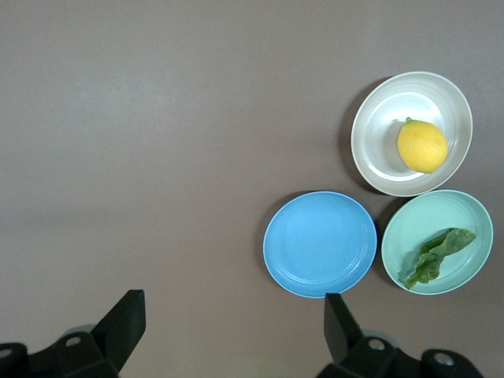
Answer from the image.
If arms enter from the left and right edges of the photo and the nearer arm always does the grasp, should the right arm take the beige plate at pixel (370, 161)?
yes

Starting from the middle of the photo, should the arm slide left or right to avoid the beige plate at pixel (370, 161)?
left

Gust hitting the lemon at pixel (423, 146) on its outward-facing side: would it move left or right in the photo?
left

